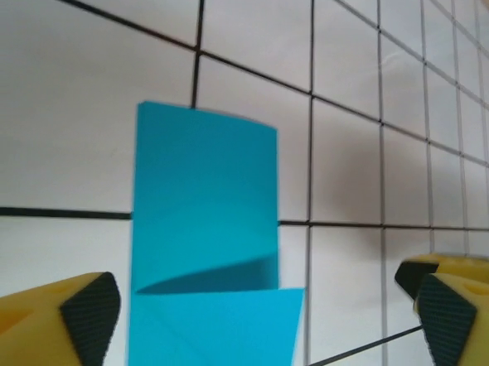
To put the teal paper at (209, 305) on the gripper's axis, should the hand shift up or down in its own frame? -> Down
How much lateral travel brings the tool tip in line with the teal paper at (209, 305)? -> Left by 33 mm
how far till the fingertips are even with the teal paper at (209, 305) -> 62 mm
